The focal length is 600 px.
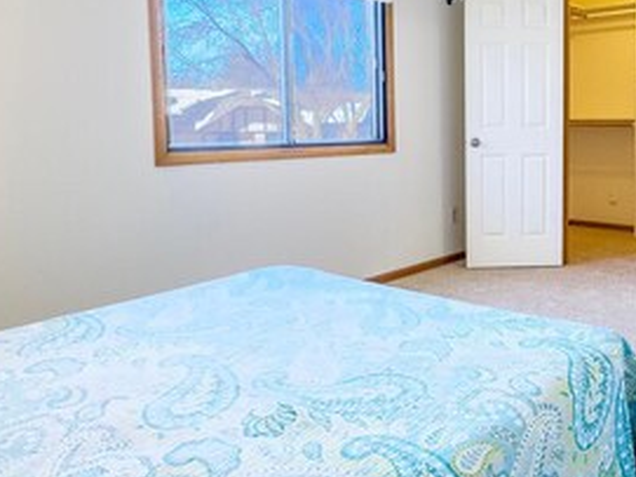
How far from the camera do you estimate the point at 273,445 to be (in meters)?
0.95

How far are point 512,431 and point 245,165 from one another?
7.85 feet

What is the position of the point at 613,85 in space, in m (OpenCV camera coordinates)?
(2.83, -1.46, 5.16)

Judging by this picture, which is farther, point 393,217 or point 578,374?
point 393,217

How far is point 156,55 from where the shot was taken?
9.13 ft

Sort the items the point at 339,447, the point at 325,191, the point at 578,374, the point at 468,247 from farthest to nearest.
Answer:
the point at 468,247 > the point at 325,191 > the point at 578,374 > the point at 339,447

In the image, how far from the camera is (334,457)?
896mm

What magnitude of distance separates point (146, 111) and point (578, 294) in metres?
2.50

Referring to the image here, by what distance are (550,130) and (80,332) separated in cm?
337

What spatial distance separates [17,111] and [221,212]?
3.10ft

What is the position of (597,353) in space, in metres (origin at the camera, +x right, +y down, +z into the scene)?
(0.59, 0.24, 1.19)

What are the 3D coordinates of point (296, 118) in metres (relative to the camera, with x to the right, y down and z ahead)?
(-0.08, -0.68, 3.42)

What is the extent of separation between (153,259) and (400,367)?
192 cm

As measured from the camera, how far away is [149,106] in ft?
9.19

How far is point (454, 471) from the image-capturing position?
33.6 inches

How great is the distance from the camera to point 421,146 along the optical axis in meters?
4.05

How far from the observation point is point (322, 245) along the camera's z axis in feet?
11.6

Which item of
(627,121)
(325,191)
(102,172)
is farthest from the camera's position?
(627,121)

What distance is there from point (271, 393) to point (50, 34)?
1.96 m

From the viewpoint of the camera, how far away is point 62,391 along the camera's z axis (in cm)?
123

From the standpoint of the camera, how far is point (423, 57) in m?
3.97

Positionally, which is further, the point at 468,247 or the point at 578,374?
the point at 468,247

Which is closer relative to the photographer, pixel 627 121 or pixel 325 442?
pixel 325 442
